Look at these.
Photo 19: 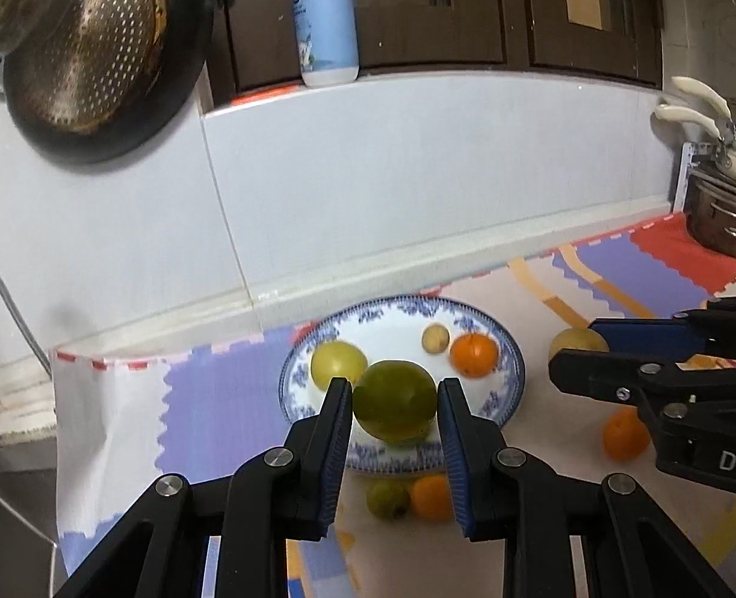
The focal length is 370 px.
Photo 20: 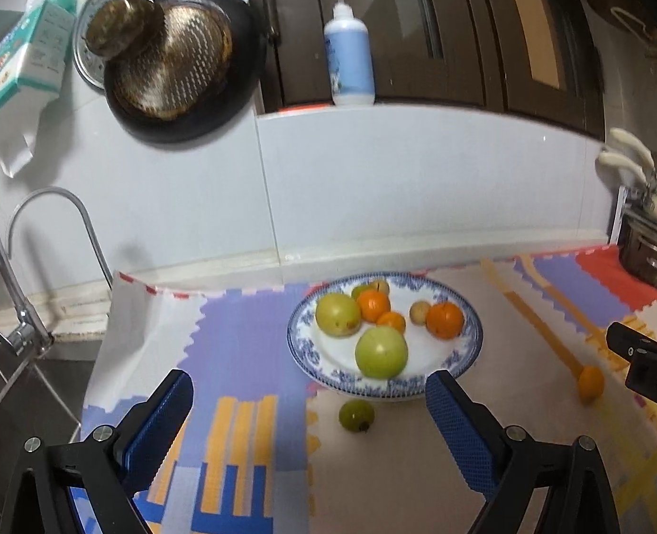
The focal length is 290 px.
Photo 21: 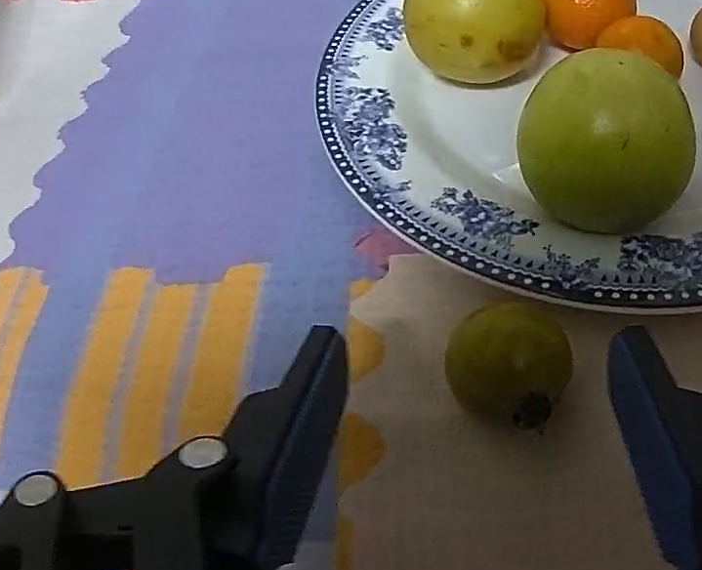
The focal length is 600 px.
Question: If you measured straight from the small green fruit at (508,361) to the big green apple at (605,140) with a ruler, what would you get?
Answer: 5.9 centimetres

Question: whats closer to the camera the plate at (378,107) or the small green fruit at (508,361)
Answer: the small green fruit

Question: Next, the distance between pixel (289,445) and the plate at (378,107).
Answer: 13.8 centimetres

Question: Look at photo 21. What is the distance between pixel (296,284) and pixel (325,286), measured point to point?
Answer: 0.9 centimetres

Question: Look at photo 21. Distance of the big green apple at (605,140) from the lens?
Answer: 13.2 centimetres

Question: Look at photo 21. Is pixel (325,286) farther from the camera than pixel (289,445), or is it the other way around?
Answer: pixel (325,286)

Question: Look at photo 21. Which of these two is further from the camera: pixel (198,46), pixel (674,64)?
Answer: pixel (198,46)

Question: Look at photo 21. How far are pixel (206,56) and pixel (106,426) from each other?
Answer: 16.9 centimetres

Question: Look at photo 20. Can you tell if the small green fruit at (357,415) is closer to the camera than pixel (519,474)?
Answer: no

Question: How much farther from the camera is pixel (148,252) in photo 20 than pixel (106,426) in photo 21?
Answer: 23.0 centimetres

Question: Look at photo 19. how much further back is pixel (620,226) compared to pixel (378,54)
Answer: 12.5 centimetres

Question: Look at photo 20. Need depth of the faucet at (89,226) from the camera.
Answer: 26.9 centimetres

